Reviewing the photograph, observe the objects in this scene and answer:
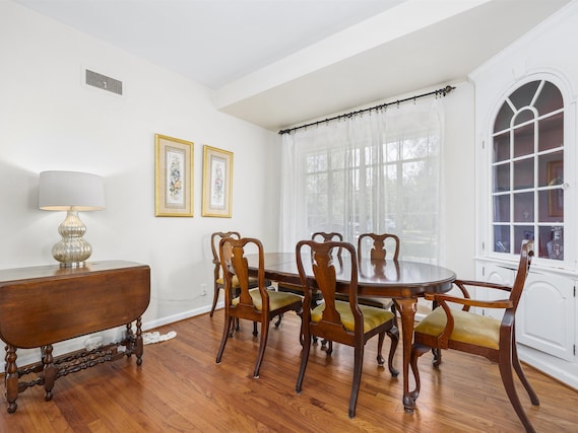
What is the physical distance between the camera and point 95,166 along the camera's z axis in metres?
2.58

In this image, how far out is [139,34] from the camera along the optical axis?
258 cm

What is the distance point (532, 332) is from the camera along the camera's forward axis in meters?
2.14

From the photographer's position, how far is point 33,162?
2.23m

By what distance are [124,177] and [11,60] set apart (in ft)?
3.63

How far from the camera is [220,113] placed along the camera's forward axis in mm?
3707

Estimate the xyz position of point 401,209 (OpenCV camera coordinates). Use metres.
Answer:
(1.23, -0.08, 3.14)

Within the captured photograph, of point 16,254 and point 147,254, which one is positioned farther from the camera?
point 147,254

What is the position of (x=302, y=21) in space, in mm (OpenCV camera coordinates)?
(110, -1603, 2380)

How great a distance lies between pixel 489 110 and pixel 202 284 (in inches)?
136

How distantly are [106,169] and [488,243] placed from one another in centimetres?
353

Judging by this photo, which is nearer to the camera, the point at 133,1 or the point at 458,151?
the point at 133,1

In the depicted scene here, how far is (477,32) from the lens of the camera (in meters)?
2.12

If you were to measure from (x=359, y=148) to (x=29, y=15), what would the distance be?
3.17 meters

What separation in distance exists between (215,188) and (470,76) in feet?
9.65

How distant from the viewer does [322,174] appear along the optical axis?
385cm

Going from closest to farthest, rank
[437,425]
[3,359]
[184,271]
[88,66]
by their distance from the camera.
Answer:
[437,425] → [3,359] → [88,66] → [184,271]

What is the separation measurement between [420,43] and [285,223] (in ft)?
8.70

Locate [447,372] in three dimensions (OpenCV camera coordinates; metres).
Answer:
(1.13, 1.12, 2.05)

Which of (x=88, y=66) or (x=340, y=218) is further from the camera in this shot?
(x=340, y=218)

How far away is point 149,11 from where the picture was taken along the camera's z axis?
2290mm

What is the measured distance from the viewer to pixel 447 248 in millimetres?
2917

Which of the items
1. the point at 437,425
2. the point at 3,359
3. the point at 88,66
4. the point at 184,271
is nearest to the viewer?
the point at 437,425
